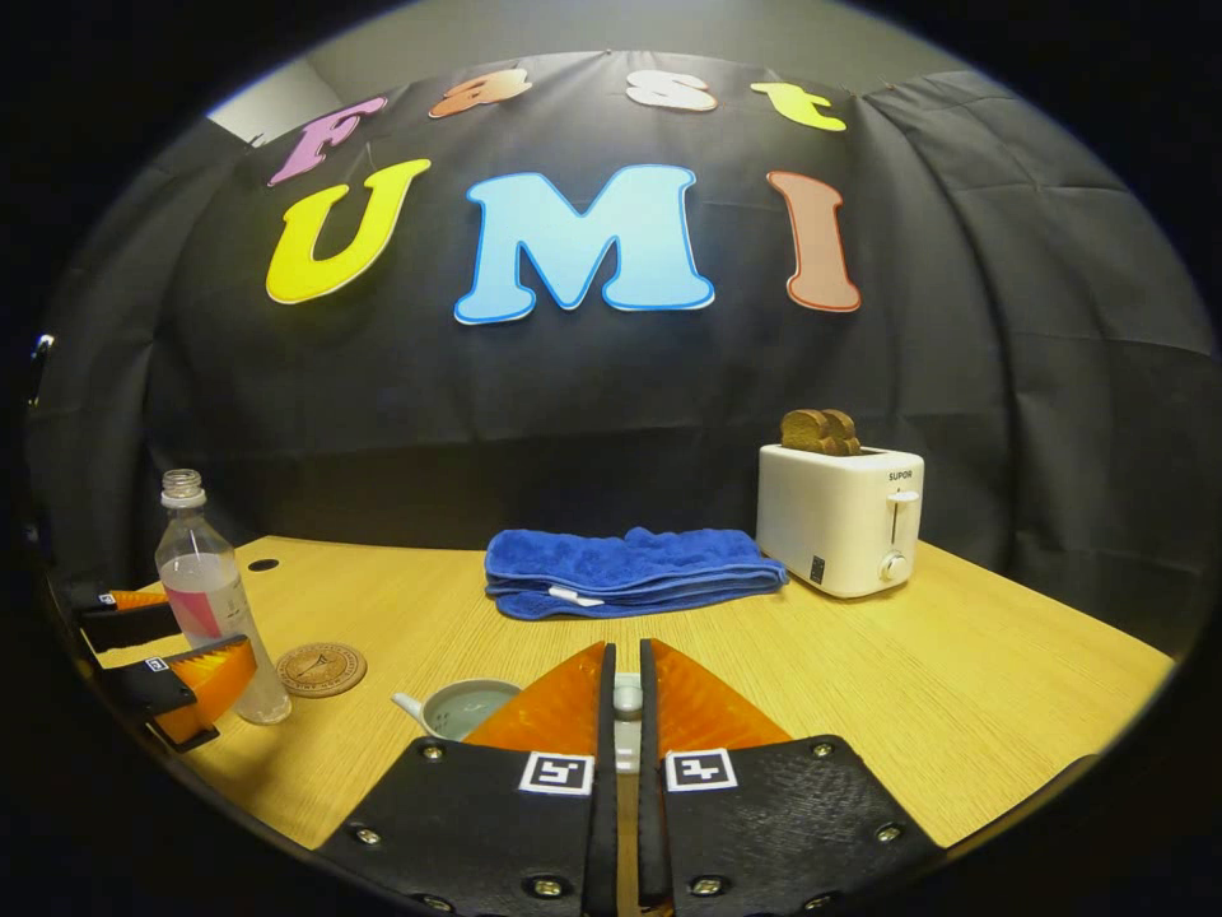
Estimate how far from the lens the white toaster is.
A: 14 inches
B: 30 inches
A
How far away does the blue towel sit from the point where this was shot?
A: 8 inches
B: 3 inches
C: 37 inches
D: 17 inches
D
